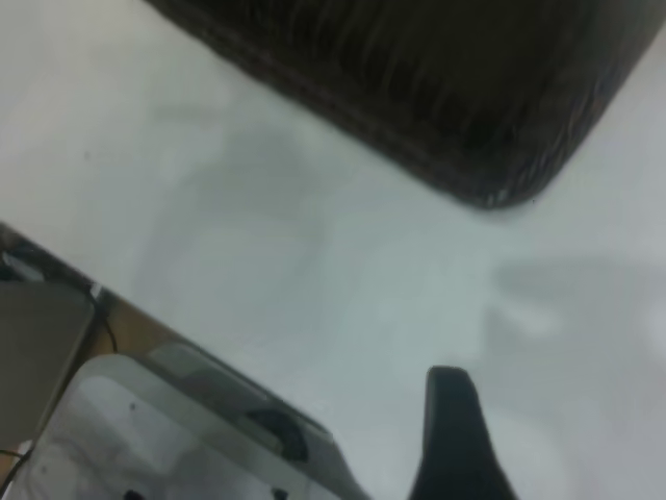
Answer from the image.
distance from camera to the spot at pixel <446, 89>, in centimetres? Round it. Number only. 43
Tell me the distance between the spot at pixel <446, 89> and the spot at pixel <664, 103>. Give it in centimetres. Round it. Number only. 14
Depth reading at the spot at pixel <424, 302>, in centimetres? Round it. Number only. 45
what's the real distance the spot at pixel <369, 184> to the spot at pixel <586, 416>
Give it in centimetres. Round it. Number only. 21
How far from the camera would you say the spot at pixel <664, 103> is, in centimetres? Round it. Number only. 42
